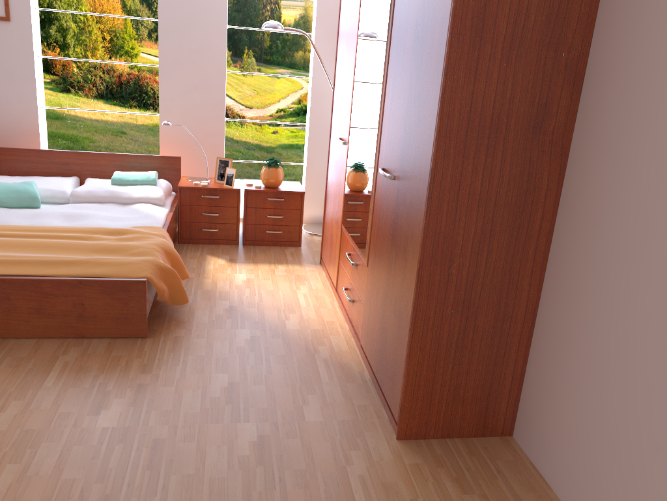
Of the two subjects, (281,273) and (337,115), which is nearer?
(337,115)

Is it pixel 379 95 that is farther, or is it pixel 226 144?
pixel 226 144

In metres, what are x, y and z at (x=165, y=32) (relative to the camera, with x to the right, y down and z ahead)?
(-1.27, -1.66, 4.39)

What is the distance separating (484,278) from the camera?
2002 millimetres

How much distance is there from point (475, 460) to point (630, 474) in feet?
1.94

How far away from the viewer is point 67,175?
435 cm

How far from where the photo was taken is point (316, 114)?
477 centimetres

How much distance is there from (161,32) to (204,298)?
2.29m

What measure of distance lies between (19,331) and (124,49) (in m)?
4.49

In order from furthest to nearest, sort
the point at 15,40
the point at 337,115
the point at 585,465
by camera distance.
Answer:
the point at 15,40
the point at 337,115
the point at 585,465

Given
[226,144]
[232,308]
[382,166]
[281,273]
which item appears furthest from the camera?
[226,144]

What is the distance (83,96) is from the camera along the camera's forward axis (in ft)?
20.7

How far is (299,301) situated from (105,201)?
5.19ft

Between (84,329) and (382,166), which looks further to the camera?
(84,329)

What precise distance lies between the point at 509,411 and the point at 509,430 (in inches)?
3.5

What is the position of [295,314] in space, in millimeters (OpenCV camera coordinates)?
(-209, 352, 3165)

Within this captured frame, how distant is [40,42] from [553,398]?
4400mm

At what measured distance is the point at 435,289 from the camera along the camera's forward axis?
6.51 ft

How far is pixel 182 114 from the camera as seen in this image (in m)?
4.59

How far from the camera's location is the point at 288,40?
637 centimetres

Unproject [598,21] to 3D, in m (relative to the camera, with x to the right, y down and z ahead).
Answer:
(0.81, -0.70, 1.77)

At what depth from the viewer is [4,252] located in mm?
2805

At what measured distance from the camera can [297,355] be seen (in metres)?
2.72
